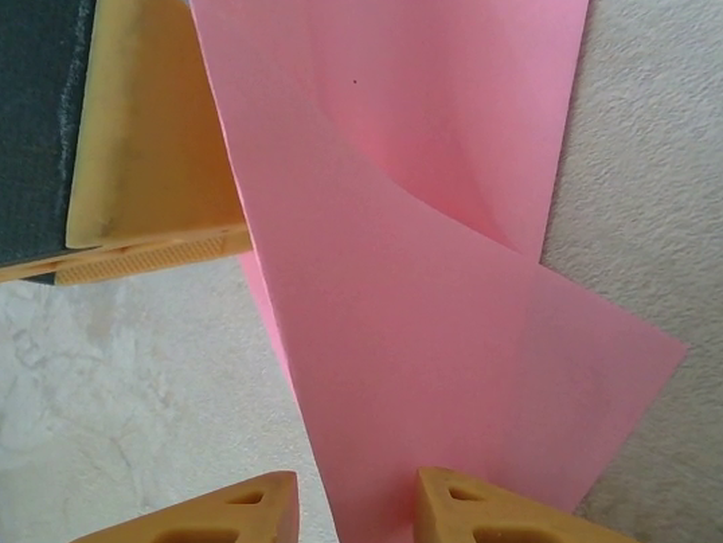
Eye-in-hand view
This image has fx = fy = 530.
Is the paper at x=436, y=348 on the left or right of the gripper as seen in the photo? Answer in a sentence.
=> Compared with the jaws, the paper at x=436, y=348 is off to the right.
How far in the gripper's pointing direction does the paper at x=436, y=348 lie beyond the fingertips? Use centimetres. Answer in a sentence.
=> For the fingertips to be even with the paper at x=436, y=348, the arm must advance 0.9 cm.
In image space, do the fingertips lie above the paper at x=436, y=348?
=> No.
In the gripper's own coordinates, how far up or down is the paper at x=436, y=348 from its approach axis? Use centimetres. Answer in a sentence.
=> The up/down move of the end effector in its own frame that lines it up with the paper at x=436, y=348 is 2.4 cm up.
